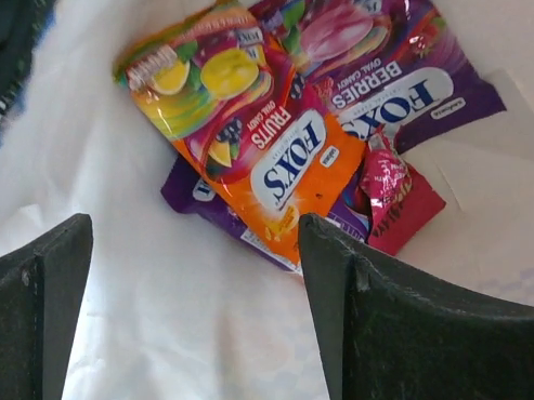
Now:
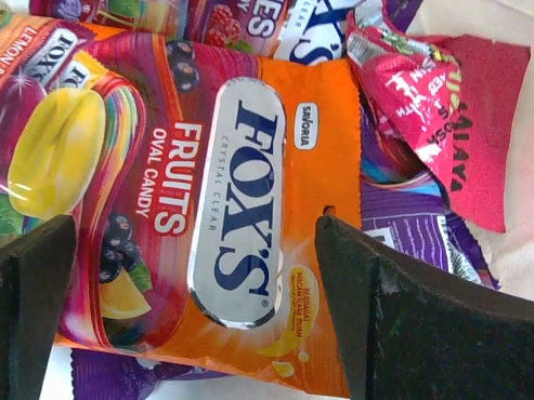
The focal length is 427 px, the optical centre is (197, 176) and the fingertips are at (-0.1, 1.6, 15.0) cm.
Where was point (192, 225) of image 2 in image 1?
[266, 150]
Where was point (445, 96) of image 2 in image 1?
[398, 187]
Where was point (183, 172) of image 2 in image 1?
[273, 127]
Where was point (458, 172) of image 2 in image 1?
[380, 229]
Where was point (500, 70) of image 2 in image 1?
[425, 202]
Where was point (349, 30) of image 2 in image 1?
[375, 132]
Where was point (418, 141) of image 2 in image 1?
[375, 196]
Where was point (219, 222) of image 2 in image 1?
[277, 158]
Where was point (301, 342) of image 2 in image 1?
[279, 233]
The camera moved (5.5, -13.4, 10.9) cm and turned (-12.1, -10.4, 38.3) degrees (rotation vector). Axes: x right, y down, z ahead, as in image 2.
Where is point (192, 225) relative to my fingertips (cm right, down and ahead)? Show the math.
In image 1: (266, 150)
Lens distortion: small
Corrected for the turn = (266, 150) rotated by (12.1, 10.4, -38.3) degrees = (283, -7)
Shift in y = -7 - 225 = -232 px
Pixels from centre = -7 - 176 = -183 px
Depth = (focal length * move down - pixels from centre * move ahead) / shift = (427 * (-13.4) - (-183) * 10.9) / (-232) = (-5721.8 - (-1994.7)) / (-232) = -3727.1 / (-232) = 16.1 cm
Right of the camera = (x - centre x) * depth / focal length = (192 - 197) * 16.1 / 427 = -0.2 cm
Down from the camera = (y - centre y) * depth / focal length = (225 - 176) * 16.1 / 427 = 1.8 cm
Offset = (right, down, depth) - fingertips = (-0.2, 1.8, 16.1) - (-0.1, 1.6, 15.0) = (-0.1, 0.2, 1.1) cm
Would the fingertips close on that exact spot? maybe
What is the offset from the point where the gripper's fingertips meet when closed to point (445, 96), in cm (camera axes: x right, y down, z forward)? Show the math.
In image 1: (398, 187)
Lens distortion: small
Corrected for the turn = (398, 187) rotated by (12.1, 10.4, -38.3) degrees = (435, -79)
Shift in y = -79 - 96 = -175 px
Pixels from centre = -79 - 176 = -255 px
Depth = (focal length * move down - pixels from centre * move ahead) / shift = (427 * (-13.4) - (-255) * 10.9) / (-175) = (-5721.8 - (-2779.5)) / (-175) = -2942.3 / (-175) = 16.8 cm
Right of the camera: about 9.9 cm
Down from the camera: about -3.2 cm
Offset = (right, down, depth) - fingertips = (9.9, -3.2, 16.8) - (-0.1, 1.6, 15.0) = (10.0, -4.8, 1.8) cm
Would the fingertips close on that exact spot? no
